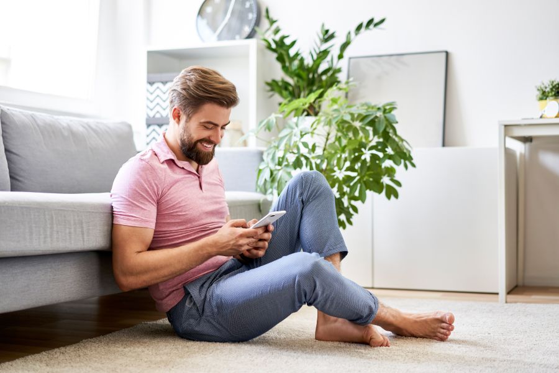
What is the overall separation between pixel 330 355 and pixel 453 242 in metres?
1.53

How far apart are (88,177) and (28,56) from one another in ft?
3.43

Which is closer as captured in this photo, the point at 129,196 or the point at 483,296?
the point at 129,196

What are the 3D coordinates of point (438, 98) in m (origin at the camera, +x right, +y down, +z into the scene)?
(0.80, -0.44, 3.28)

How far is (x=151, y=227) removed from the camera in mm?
1678

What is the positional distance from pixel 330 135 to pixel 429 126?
54 cm

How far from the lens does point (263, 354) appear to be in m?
1.64

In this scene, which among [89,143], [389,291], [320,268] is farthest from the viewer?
[389,291]

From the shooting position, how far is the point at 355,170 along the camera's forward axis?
8.64 feet

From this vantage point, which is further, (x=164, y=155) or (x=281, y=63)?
(x=281, y=63)

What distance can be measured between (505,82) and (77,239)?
2324 mm

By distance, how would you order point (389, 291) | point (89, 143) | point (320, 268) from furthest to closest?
1. point (389, 291)
2. point (89, 143)
3. point (320, 268)

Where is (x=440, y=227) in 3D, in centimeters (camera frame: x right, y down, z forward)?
(74, 19, 301)

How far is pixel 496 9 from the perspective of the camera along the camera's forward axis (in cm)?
322

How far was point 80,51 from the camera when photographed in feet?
11.7

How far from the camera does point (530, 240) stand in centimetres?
320

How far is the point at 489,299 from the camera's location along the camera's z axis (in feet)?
9.15

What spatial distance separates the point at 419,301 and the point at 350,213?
18.1 inches

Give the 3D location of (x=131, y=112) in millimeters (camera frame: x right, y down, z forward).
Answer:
(-877, -439, 3842)

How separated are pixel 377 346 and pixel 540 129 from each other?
139 centimetres

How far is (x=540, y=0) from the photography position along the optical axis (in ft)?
10.3

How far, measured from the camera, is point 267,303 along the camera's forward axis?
64.3 inches

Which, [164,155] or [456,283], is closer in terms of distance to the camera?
[164,155]
